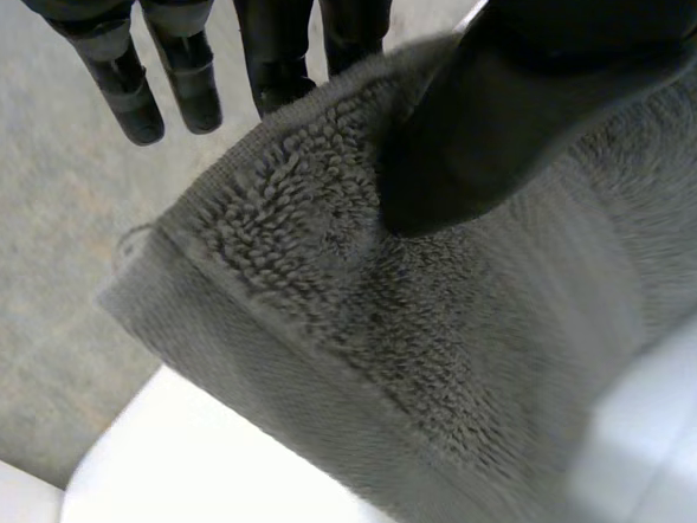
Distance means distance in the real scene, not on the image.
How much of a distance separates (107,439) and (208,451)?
0.258 metres

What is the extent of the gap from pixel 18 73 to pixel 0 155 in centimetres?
9.1

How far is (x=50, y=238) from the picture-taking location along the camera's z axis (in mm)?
528

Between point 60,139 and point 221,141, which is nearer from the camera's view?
point 60,139

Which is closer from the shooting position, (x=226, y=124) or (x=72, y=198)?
(x=72, y=198)

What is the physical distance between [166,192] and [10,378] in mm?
282

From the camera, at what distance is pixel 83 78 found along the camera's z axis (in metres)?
0.522

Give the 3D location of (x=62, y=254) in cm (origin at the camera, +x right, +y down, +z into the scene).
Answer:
(-33.7, -0.8, 53.6)

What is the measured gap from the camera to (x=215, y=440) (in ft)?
1.263

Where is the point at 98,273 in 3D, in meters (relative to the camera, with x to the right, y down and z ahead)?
(-0.304, 0.015, 0.556)

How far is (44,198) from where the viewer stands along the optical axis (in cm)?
52.0

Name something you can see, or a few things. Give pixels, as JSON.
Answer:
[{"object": "terry cloth", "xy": [352, 316]}]

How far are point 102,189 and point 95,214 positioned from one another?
31 mm

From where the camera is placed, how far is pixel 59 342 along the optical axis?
547mm

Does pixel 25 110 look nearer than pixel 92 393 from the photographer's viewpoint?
Yes

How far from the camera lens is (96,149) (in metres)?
0.538

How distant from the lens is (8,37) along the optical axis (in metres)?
0.485

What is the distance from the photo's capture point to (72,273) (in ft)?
1.784
